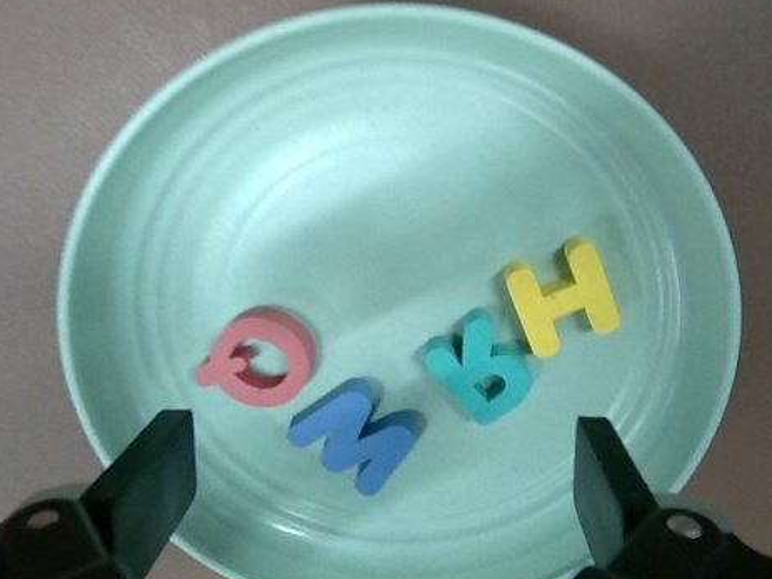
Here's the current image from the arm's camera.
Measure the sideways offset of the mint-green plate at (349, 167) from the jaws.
Left 0.014 m
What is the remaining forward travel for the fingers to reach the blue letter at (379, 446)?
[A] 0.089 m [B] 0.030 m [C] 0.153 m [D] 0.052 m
D
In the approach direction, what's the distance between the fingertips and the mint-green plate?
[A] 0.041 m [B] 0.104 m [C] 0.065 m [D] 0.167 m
A
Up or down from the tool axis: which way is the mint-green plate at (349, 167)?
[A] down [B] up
B
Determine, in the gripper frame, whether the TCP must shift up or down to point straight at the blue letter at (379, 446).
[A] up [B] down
B
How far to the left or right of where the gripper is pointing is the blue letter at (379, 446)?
Left 0.006 m
